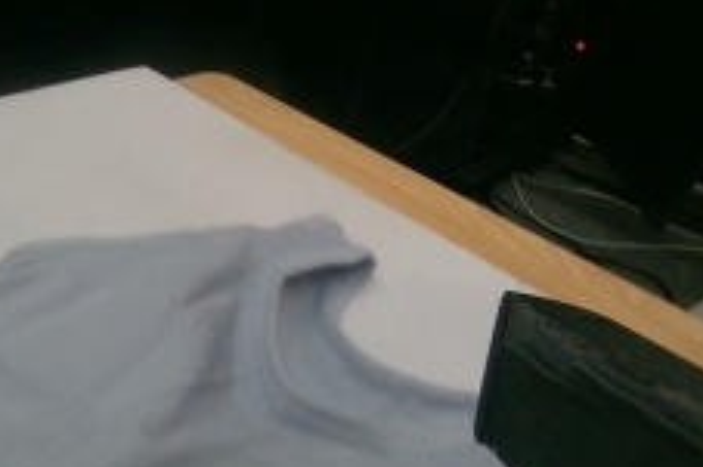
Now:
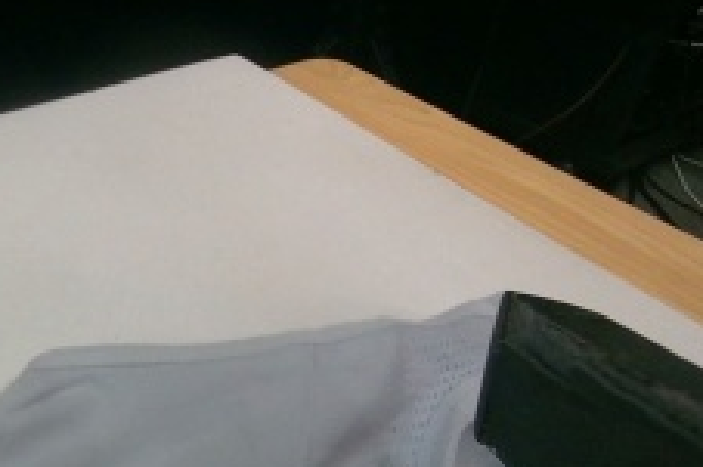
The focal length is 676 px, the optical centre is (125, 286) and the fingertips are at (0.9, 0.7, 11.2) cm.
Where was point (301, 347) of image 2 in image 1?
[186, 236]
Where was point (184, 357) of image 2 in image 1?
[112, 243]
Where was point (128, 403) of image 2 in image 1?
[77, 269]
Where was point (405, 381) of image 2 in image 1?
[250, 257]
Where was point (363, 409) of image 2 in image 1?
[222, 270]
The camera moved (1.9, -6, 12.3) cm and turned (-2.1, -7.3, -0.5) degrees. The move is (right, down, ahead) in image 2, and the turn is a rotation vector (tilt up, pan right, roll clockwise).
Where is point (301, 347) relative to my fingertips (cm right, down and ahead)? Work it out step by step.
Match in image 1: (186, 236)
Lens distortion: small
Corrected for the turn = (186, 236) rotated by (2.1, 7.3, 0.5) degrees = (275, 211)
Shift in y = 211 - 347 = -136 px
Pixels from centre = 211 - 286 = -75 px
Depth = (focal length · move down - pixels from centre · move ahead) / shift = (676 · (-6) - (-75) · 12.3) / (-136) = (-4056 - (-922.5)) / (-136) = -3133.5 / (-136) = 23.0 cm
Right of the camera = (x - centre x) · depth / focal length = (301 - 125) · 23.0 / 676 = 6.0 cm
Down from the camera = (y - centre y) · depth / focal length = (347 - 286) · 23.0 / 676 = 2.1 cm
Offset = (right, down, depth) - fingertips = (6.0, 2.1, 23.0) - (0.9, 0.7, 11.2) = (5.1, 1.4, 11.8) cm
Between the fingers? no
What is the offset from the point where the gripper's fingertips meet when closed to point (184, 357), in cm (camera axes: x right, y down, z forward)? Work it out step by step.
Match in image 1: (112, 243)
Lens distortion: small
Corrected for the turn = (112, 243) rotated by (2.1, 7.3, 0.5) degrees = (199, 218)
Shift in y = 218 - 357 = -139 px
Pixels from centre = 218 - 286 = -68 px
Depth = (focal length · move down - pixels from centre · move ahead) / shift = (676 · (-6) - (-68) · 12.3) / (-139) = (-4056 - (-836.4)) / (-139) = -3219.6 / (-139) = 23.2 cm
Right of the camera = (x - centre x) · depth / focal length = (184 - 125) · 23.2 / 676 = 2.0 cm
Down from the camera = (y - centre y) · depth / focal length = (357 - 286) · 23.2 / 676 = 2.4 cm
Offset = (right, down, depth) - fingertips = (2.0, 2.4, 23.2) - (0.9, 0.7, 11.2) = (1.1, 1.7, 12.0) cm
Between the fingers? no
